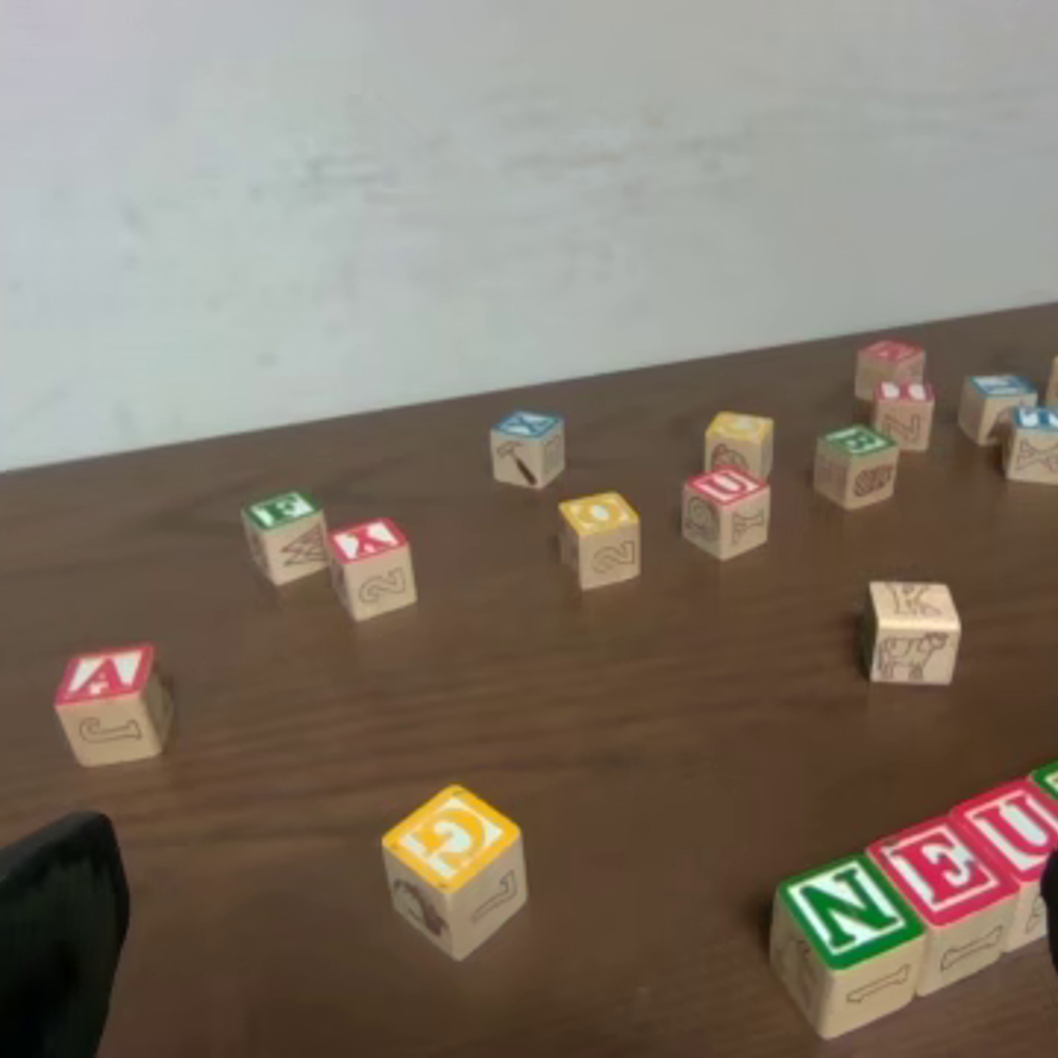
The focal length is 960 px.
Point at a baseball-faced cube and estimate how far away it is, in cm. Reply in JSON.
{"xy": [456, 841], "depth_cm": 27.3}
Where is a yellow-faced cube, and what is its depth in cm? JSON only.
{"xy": [601, 533], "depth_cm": 42.0}
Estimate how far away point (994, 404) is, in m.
0.524
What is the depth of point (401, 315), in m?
0.595
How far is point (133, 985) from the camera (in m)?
0.271
